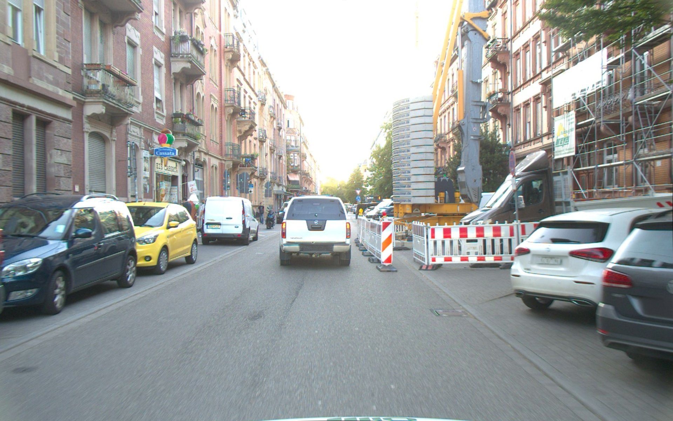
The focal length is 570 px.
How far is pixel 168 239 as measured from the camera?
1270 centimetres

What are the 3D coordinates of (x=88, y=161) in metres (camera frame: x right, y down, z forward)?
(-7.78, -1.32, 17.34)

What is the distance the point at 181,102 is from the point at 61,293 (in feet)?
72.4

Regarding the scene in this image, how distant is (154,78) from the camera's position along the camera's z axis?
23.9 meters

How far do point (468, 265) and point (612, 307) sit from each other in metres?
9.45

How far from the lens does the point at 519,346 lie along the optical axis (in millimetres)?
6495

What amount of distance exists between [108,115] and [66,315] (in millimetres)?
12605

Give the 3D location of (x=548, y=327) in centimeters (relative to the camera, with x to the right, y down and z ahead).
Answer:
(264, 147, 722)

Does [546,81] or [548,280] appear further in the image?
[546,81]

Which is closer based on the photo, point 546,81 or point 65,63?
point 65,63

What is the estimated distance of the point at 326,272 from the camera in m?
13.5

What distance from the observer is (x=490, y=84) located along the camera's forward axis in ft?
147

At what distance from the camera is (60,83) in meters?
15.4

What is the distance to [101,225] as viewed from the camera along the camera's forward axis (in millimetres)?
9300

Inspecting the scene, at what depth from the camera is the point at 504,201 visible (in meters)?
15.8

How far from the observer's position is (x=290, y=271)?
13.4 meters

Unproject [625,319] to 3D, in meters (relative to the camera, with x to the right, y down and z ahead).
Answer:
(2.45, 0.93, 4.89)

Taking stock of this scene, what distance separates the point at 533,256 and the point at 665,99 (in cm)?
1609

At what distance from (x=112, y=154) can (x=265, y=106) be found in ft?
127

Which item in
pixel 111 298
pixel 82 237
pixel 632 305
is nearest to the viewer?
pixel 632 305

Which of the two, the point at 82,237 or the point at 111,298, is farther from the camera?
the point at 111,298

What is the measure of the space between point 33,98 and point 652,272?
1420cm

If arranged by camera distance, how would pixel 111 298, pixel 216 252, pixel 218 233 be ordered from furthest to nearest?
pixel 218 233, pixel 216 252, pixel 111 298
